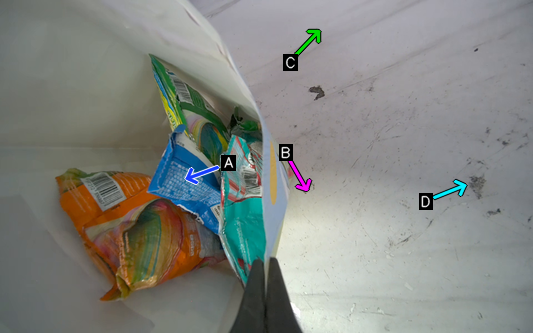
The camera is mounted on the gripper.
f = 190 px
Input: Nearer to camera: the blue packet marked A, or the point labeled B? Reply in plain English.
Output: Between the blue packet marked A and the point labeled B, the one that comes first in depth is the blue packet marked A.
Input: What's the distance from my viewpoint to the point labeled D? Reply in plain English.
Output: The range from the camera to the point labeled D is 24.4 centimeters.
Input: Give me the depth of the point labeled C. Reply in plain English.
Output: The distance between the lens and the point labeled C is 38.4 centimeters.
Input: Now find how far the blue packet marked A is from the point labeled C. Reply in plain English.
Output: The estimated distance from the blue packet marked A to the point labeled C is 39.5 centimeters.
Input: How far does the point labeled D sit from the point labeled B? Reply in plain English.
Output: The 3D distance between the point labeled B and the point labeled D comes to 20.5 centimeters.
